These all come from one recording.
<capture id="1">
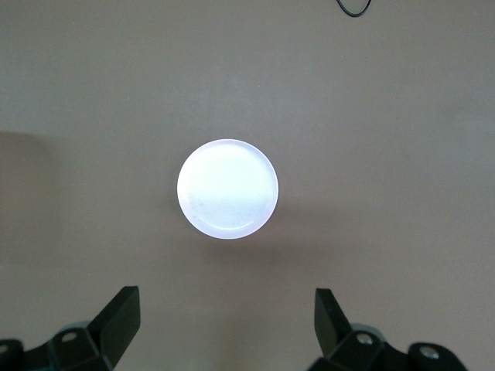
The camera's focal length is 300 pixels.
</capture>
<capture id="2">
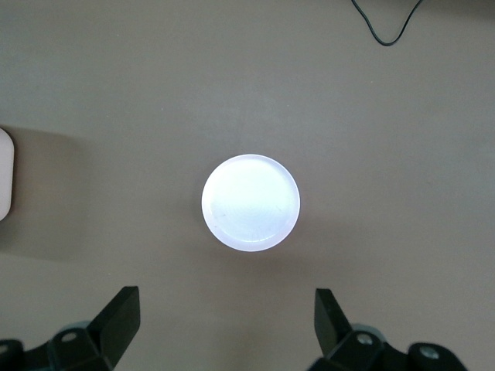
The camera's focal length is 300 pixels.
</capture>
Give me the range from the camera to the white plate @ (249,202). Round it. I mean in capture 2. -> 23 in
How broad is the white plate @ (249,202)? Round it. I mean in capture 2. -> 7 in
